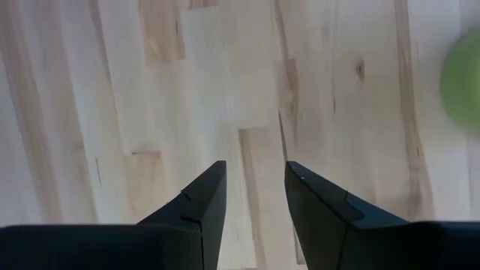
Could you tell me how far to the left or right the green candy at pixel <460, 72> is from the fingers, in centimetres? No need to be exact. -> Centering the tool tip on the green candy at pixel <460, 72> calls for a sideways translation of 17 cm to the right.
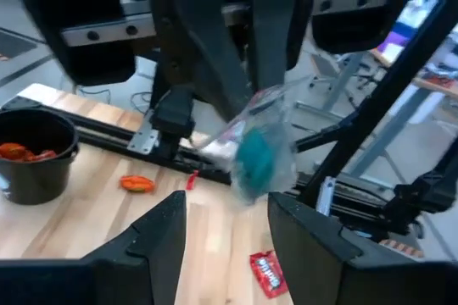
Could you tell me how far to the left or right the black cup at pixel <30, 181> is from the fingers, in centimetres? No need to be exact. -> Centering the tool tip on the black cup at pixel <30, 181> calls for a sideways translation of 28 cm to the left.
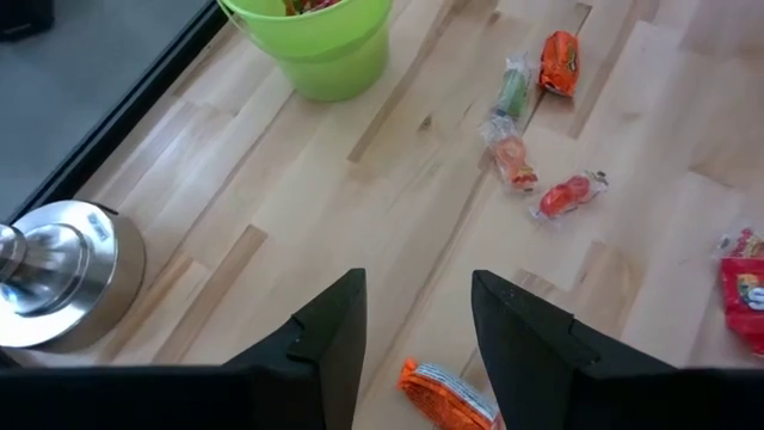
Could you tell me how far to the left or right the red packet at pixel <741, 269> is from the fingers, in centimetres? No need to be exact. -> Centering the tool tip on the red packet at pixel <741, 269> calls for a sideways translation of 25 cm to the right.
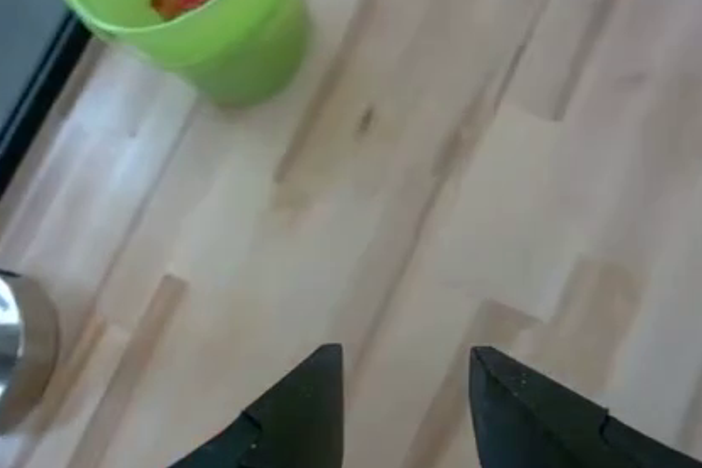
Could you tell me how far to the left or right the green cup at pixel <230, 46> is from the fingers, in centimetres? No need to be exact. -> Centering the tool tip on the green cup at pixel <230, 46> calls for a sideways translation of 9 cm to the left.
